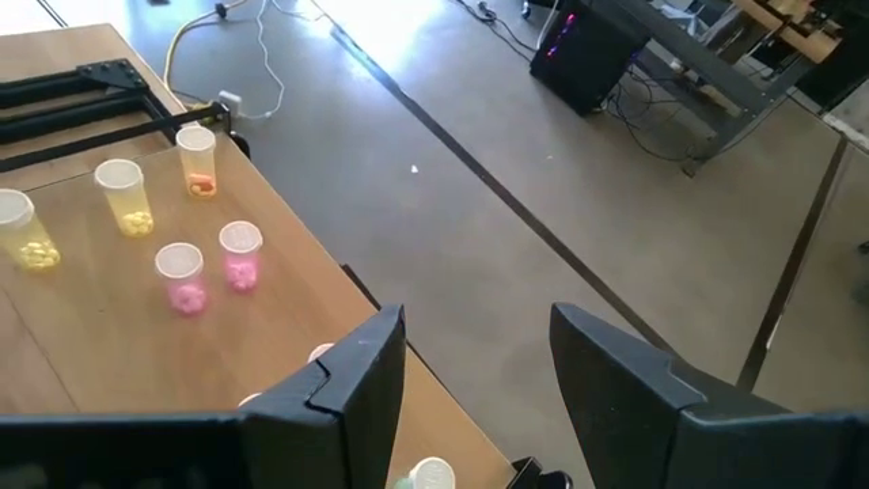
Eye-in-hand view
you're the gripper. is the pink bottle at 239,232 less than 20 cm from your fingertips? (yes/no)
no
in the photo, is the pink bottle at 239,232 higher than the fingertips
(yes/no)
yes
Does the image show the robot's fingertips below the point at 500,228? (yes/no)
yes
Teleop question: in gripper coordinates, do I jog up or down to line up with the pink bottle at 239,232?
down
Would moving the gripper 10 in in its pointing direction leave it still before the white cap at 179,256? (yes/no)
no
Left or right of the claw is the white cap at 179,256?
left
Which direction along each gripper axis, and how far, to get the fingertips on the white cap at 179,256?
18.0 cm to the left / 5.0 cm down / 16.3 cm forward
